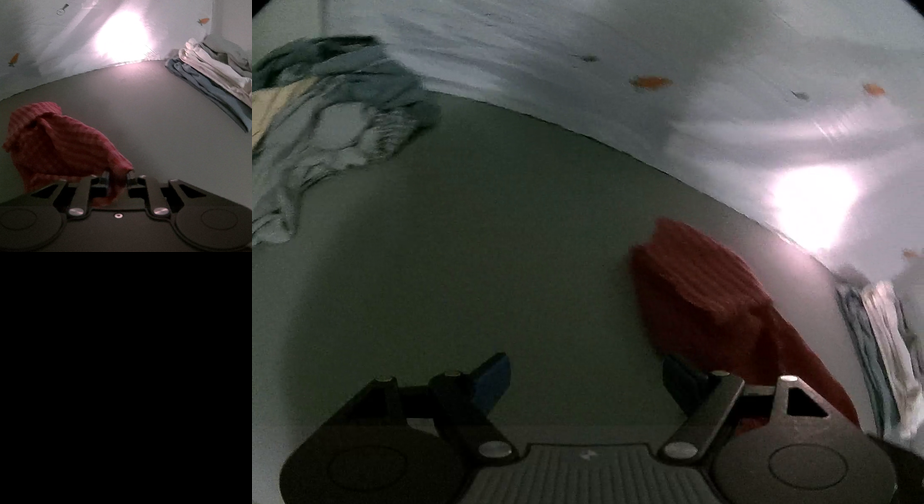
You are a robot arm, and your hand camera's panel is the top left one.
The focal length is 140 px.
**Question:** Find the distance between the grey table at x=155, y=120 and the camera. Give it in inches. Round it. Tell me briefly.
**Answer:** 13 in from the camera.

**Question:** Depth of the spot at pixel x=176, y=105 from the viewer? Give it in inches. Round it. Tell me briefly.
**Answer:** Depth: 15 in.

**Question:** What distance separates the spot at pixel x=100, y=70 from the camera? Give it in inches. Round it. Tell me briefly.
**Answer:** Depth: 21 in.

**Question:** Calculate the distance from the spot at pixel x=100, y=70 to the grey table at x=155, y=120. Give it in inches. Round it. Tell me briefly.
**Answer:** 13 in

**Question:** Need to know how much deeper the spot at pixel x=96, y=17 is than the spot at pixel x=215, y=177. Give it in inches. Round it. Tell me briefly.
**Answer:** Around 7 in deeper.

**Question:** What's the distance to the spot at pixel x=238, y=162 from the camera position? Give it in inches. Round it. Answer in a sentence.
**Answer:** That's 10 in.

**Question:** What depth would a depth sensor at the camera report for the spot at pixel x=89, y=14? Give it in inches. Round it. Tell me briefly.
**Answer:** Depth: 16 in.

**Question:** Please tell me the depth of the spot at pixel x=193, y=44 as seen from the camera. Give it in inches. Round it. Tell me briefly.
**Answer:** 16 in.

